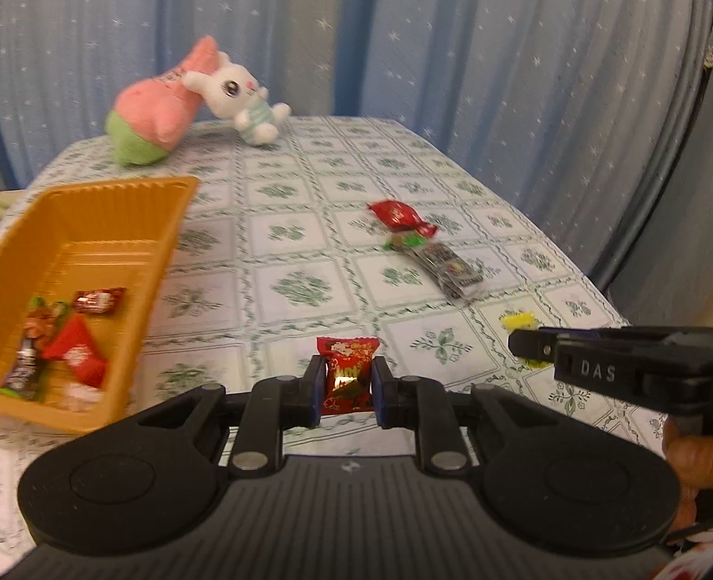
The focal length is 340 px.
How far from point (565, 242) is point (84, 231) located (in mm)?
1408

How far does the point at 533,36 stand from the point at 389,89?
434 mm

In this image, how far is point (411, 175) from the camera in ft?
1.688

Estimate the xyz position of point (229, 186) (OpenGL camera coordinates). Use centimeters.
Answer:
(-16.9, 13.6, -41.4)

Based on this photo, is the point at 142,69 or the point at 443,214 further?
the point at 142,69

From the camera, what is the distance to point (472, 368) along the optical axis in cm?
26.7

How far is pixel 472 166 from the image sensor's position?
0.914 metres

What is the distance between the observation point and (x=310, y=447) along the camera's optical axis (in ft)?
0.670

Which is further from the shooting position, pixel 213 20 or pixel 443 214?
pixel 213 20

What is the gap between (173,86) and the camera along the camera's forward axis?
1.345 feet

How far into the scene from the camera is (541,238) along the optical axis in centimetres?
44.7

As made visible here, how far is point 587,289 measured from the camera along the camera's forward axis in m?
0.372

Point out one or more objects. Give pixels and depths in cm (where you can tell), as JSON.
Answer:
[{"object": "red candy", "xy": [347, 376], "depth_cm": 14.2}, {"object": "white rabbit plush", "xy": [240, 101], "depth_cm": 46.3}, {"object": "dark clear packet", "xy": [450, 271]}, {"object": "green candy", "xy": [406, 239], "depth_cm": 34.8}, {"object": "red packet", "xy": [398, 214], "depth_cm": 37.8}, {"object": "orange tray", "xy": [108, 229], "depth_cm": 30.2}]

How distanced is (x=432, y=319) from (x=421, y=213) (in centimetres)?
18.7

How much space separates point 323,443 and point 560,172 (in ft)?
3.868

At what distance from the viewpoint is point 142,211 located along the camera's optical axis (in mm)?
303

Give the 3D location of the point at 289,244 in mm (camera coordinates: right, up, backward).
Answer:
(-71, 47, -351)
